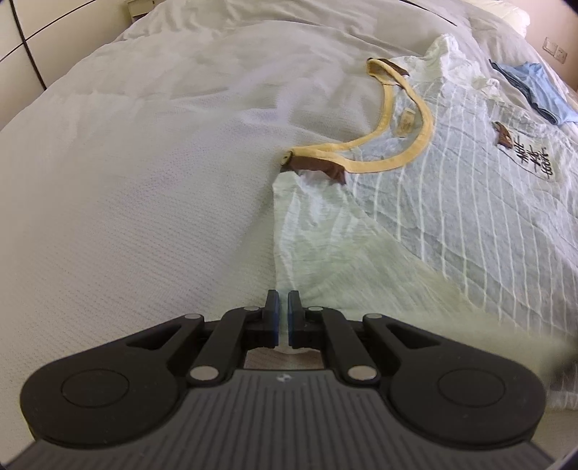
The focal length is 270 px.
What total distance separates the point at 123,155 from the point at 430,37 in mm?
549

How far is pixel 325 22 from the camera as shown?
0.399 meters

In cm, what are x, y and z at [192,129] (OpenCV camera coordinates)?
(-9.8, -11.0, 24.8)

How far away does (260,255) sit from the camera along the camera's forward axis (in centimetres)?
17.7

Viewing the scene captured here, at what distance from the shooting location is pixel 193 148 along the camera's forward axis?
23.2cm

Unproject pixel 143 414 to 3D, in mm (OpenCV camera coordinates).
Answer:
(-31, 37, 42)

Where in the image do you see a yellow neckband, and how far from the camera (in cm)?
(426, 132), 24.4 cm

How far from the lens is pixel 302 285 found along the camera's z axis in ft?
0.552

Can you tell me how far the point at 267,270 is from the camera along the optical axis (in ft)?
0.563

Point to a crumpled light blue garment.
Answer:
[538, 90]

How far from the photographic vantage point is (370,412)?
1.79 inches

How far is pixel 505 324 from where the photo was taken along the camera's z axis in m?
0.141

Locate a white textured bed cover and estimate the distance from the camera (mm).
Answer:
(145, 199), 203 mm

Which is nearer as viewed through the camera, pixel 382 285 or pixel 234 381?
pixel 234 381

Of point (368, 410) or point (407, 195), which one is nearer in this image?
point (368, 410)

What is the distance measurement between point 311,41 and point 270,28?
0.100 metres

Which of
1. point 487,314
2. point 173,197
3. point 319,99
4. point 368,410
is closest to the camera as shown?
point 368,410

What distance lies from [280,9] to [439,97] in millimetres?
388

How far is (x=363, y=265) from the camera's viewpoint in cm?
17.3

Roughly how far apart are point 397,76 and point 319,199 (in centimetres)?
24.3
